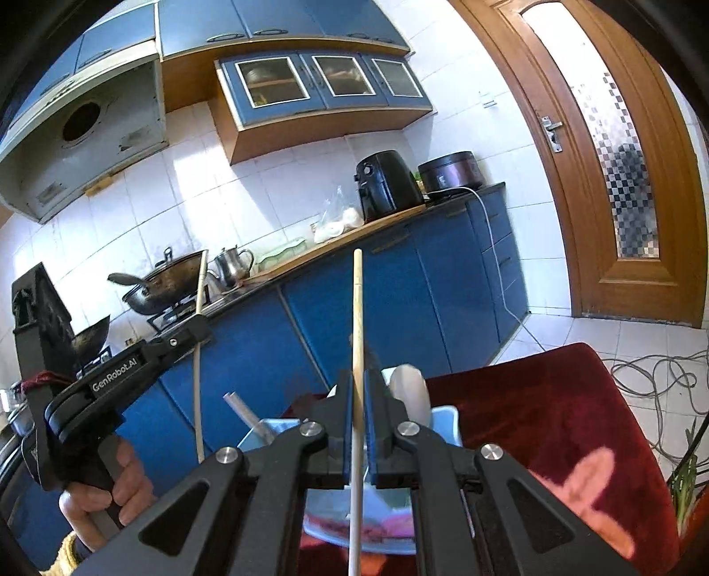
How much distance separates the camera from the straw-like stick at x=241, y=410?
23.5 cm

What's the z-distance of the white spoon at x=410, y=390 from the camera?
17.1 cm

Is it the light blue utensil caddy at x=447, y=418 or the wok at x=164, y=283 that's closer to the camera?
the light blue utensil caddy

